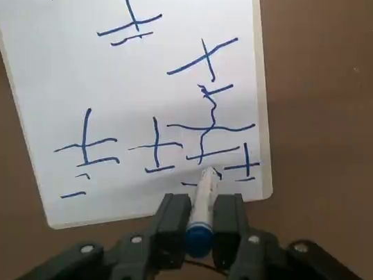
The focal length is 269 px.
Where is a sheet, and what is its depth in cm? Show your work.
Location: (128, 57)
Endpoints: (13, 92), (264, 75)
Size in the image = sqrt((264 - 13)^2 + (92 - 75)^2) = 252 px
Real size: about 22.3 cm
Depth = focal length * real size / size in the image = 269 * 22.3 / 252 = 23.8 cm
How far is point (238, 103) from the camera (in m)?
0.253
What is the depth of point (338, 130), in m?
0.270
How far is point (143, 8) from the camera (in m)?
0.227
